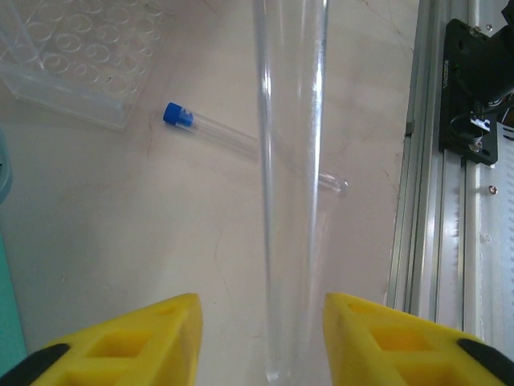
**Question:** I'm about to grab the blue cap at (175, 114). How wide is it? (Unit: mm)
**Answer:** Approx. 15 millimetres.

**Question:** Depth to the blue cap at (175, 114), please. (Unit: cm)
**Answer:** Approx. 24.1 centimetres.

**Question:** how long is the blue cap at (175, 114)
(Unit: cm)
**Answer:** Approx. 2.1 centimetres.

